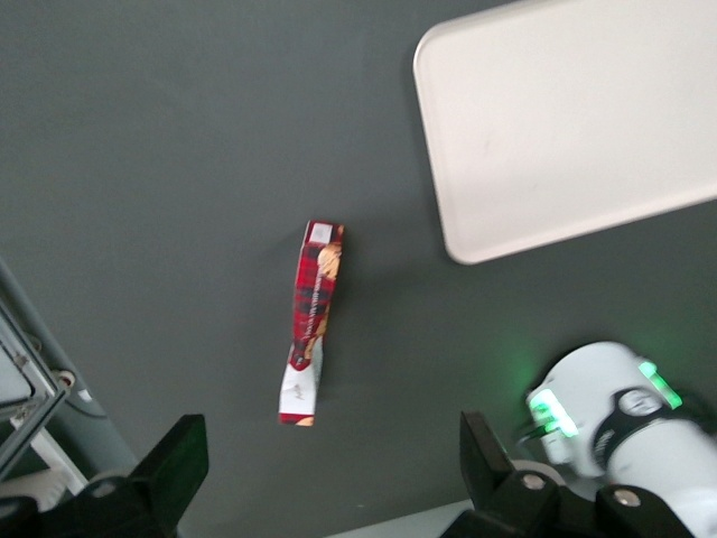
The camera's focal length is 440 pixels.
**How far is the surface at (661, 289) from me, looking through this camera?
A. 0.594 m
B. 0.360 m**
A

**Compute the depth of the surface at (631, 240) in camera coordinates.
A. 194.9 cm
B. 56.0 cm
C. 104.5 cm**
B

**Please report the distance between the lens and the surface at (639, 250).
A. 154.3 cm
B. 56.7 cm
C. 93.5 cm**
B

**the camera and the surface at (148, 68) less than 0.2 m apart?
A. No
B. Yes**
A

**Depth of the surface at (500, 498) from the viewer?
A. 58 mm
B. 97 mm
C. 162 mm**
B

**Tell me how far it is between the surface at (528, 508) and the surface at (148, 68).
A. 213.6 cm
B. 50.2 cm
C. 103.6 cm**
B

